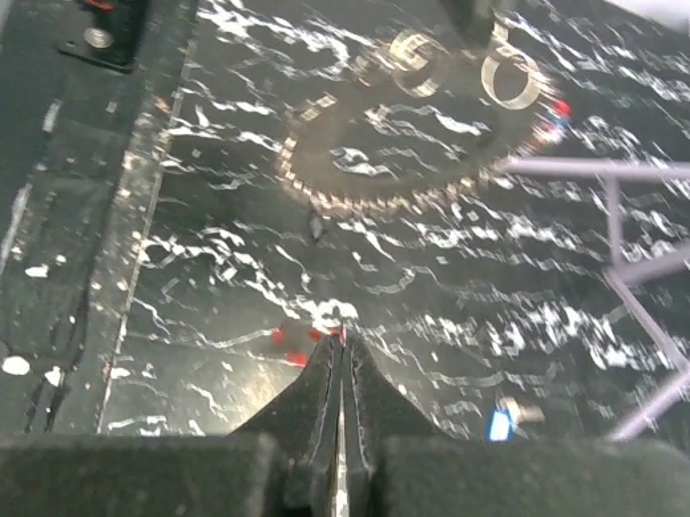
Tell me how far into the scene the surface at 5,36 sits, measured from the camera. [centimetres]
47.1
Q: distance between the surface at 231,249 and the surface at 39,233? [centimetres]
15.9
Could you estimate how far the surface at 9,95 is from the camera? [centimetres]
45.7
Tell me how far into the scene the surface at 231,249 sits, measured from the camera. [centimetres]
48.2
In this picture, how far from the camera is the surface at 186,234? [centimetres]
47.2
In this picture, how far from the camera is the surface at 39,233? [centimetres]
43.5
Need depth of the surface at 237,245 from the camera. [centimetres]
48.4
